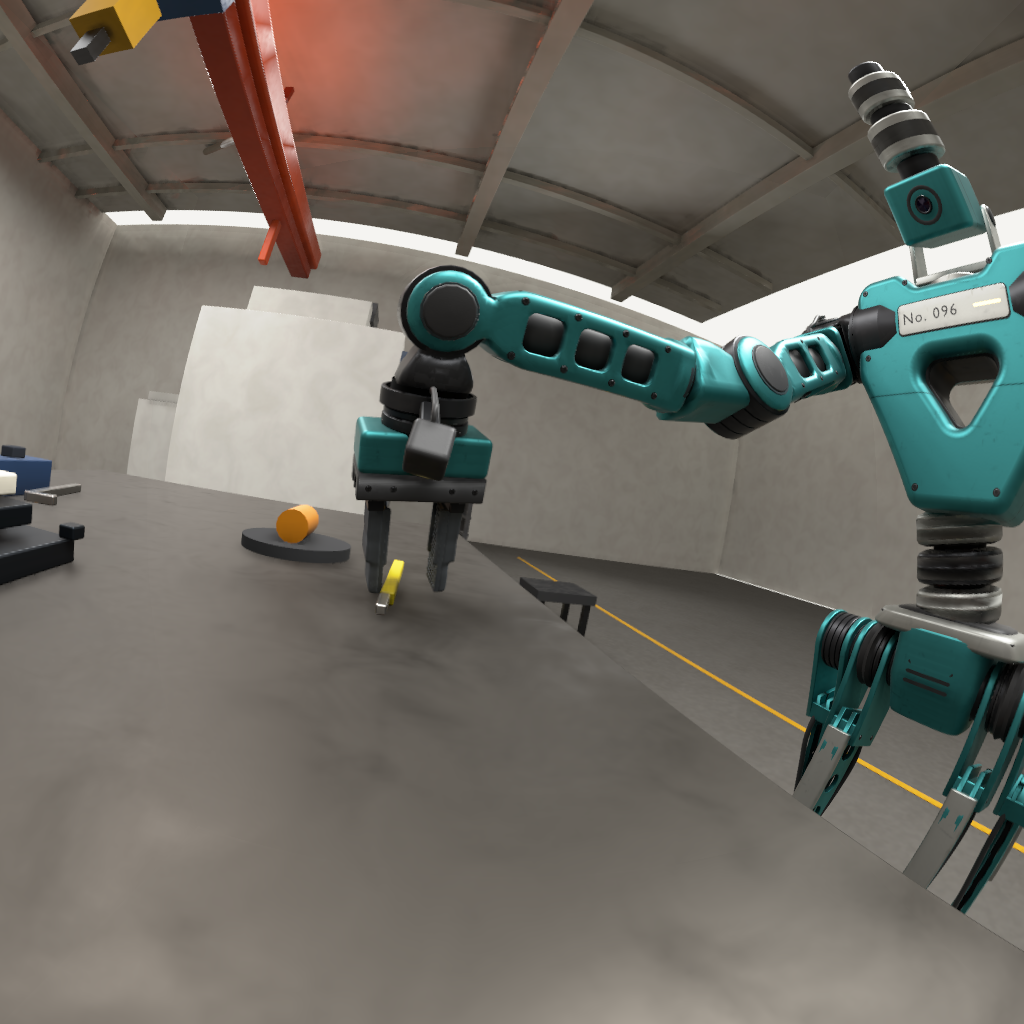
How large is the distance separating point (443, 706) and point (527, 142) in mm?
6221

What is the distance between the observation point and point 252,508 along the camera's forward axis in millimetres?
726

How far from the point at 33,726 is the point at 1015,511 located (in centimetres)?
69.2

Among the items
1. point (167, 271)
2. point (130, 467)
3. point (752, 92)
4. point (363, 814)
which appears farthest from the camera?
point (167, 271)

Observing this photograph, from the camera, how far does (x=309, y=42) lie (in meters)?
2.672

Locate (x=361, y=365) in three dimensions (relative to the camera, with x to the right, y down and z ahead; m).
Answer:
(-1.408, -1.371, 4.049)

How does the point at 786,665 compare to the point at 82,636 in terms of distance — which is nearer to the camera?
the point at 82,636

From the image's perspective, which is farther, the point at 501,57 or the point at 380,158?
the point at 380,158

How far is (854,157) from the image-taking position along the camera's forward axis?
2774 millimetres

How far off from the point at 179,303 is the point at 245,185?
278.1 cm

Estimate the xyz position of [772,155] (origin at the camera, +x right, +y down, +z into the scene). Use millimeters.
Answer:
(2913, -3987, 3531)

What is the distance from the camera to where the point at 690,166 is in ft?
13.808

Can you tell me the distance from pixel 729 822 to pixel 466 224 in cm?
756.8

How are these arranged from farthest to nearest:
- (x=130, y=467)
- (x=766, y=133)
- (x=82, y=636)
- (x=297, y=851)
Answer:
1. (x=130, y=467)
2. (x=766, y=133)
3. (x=82, y=636)
4. (x=297, y=851)

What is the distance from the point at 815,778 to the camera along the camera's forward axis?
0.437 metres

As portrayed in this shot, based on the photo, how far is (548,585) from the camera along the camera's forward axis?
2.848 m

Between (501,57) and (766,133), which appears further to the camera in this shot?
(766,133)

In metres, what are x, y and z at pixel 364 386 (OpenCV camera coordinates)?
(-1.374, -1.169, 4.075)

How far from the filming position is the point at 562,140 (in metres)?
4.268

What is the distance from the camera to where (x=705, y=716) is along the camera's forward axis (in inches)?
83.13

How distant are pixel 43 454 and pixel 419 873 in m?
10.721

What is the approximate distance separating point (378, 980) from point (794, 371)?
52.9cm

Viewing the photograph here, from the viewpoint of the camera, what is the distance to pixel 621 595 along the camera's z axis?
5.416 metres
